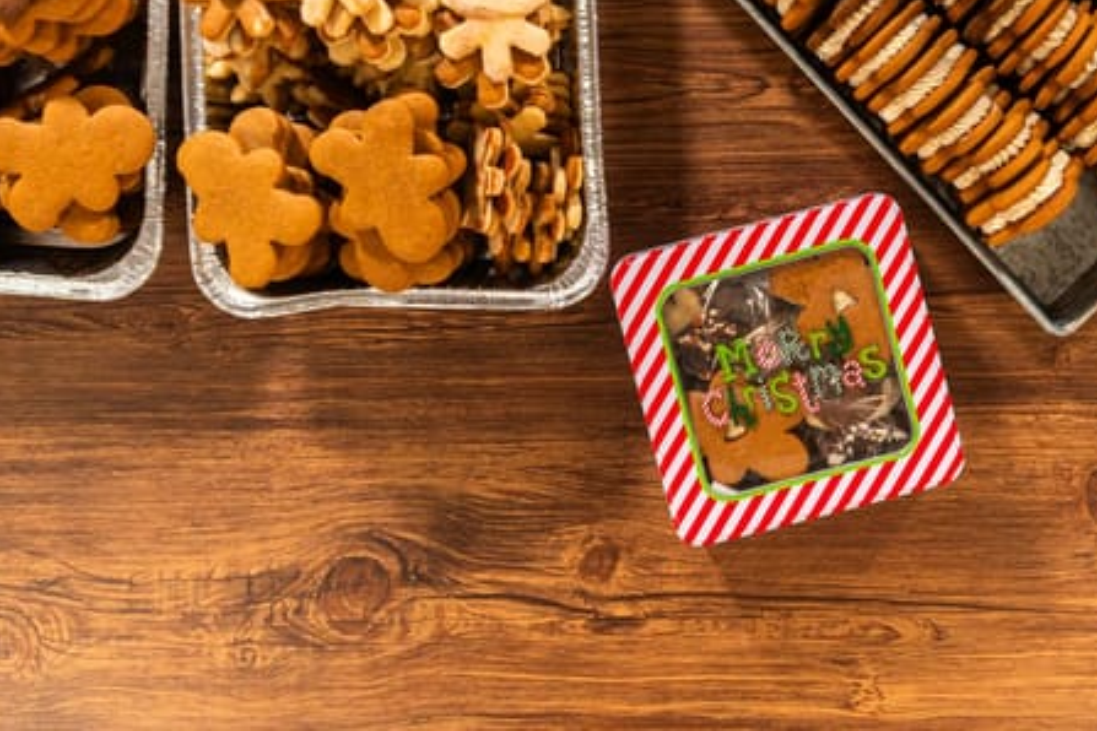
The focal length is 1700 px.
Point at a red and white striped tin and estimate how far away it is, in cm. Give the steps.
Pixel: (781, 361)
Opposite edges: (644, 251), (933, 486)
Size in pixels = √((933 - 644)² + (486 - 251)²) = 372 px
Physical size ≈ 21.9 cm
Distance = focal length × physical size / size in pixels = 1700 × 21.9 / 372 = 100.1 cm
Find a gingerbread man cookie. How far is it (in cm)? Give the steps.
Pixel: (391, 180)
Opposite edges: (337, 121), (440, 248)
Size in pixels = √((440 - 337)² + (248 - 121)²) = 164 px
Physical size ≈ 8.0 cm
Distance = focal length × physical size / size in pixels = 1700 × 8.0 / 164 = 82.9 cm
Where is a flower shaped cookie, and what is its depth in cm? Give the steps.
Pixel: (67, 160)
Opposite edges: (3, 180), (153, 133)
Size in pixels = √((153 - 3)² + (180 - 133)²) = 157 px
Physical size ≈ 7.7 cm
Distance = focal length × physical size / size in pixels = 1700 × 7.7 / 157 = 83.4 cm
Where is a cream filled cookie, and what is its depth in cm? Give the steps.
Pixel: (1029, 199)
Opposite edges: (980, 231), (1083, 165)
Size in pixels = √((1083 - 980)² + (231 - 165)²) = 122 px
Physical size ≈ 6.7 cm
Distance = focal length × physical size / size in pixels = 1700 × 6.7 / 122 = 93.4 cm
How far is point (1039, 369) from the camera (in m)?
1.025
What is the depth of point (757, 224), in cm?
99.3
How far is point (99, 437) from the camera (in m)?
1.005
